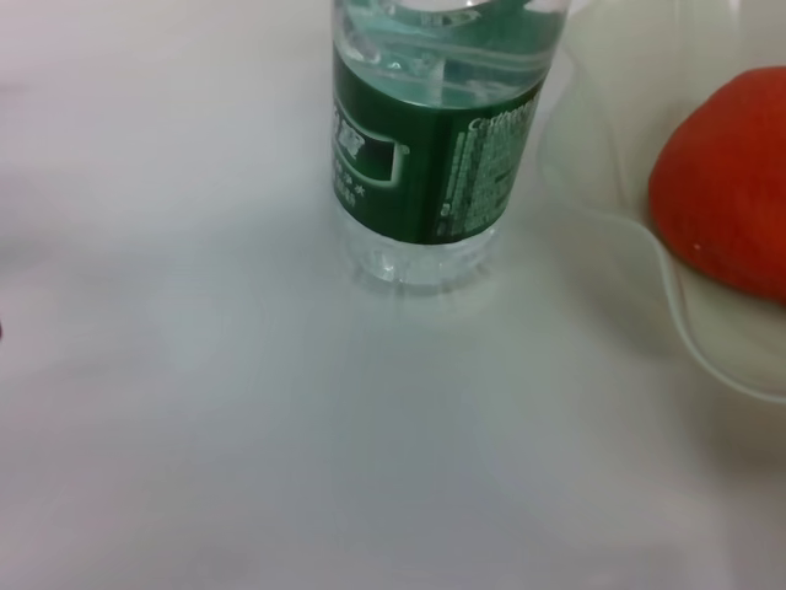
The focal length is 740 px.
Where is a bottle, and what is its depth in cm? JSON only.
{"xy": [429, 148], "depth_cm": 19.5}
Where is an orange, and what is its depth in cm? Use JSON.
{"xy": [725, 184], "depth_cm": 22.8}
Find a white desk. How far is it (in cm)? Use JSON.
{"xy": [247, 444], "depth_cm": 21.6}
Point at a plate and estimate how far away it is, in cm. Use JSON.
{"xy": [688, 333], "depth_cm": 24.8}
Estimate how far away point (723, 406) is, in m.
0.238
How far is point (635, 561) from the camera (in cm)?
20.7
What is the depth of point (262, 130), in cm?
29.1
